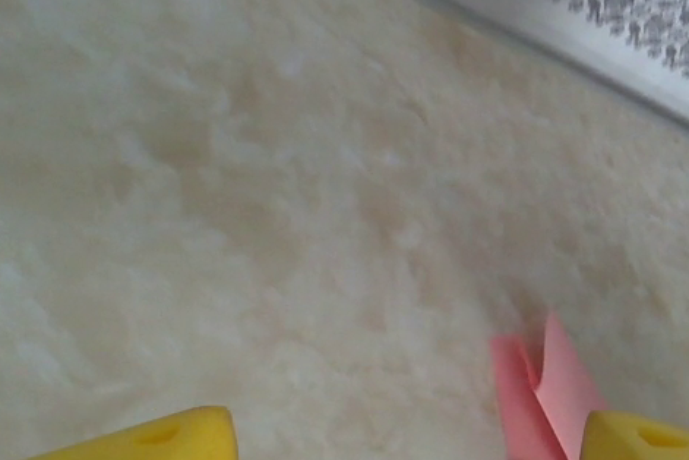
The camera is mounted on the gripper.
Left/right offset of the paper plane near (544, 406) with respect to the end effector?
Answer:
92 millimeters right.
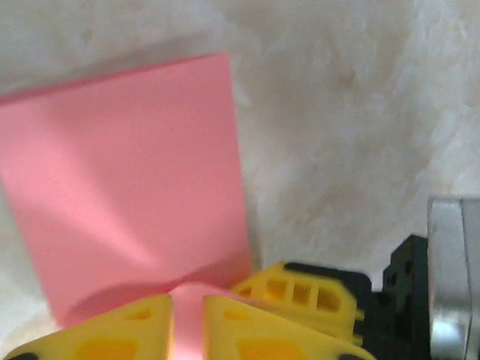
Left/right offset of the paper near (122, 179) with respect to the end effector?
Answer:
27 millimeters left.
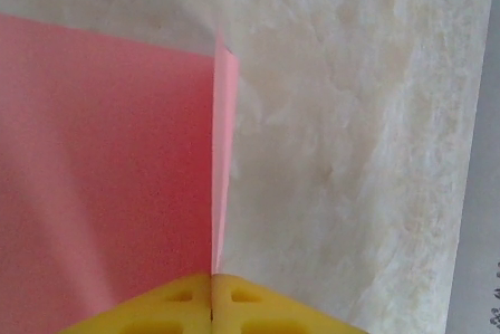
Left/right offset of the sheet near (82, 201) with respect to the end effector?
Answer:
36 millimeters left.
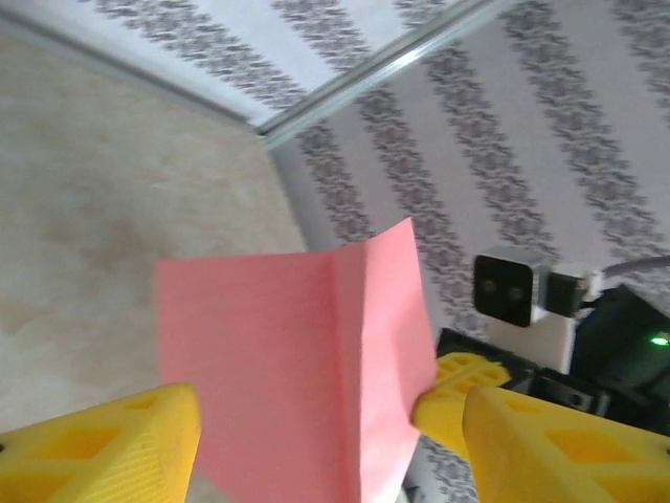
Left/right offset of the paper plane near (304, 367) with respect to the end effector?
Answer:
12 millimeters left.
